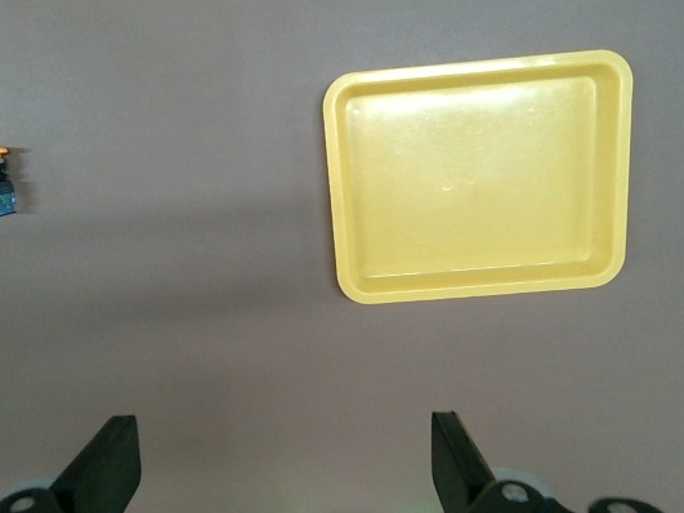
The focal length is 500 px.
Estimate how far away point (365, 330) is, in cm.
62.7
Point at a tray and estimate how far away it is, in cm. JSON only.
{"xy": [479, 173], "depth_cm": 58.0}
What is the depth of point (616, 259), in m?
0.569
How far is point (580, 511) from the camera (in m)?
0.671
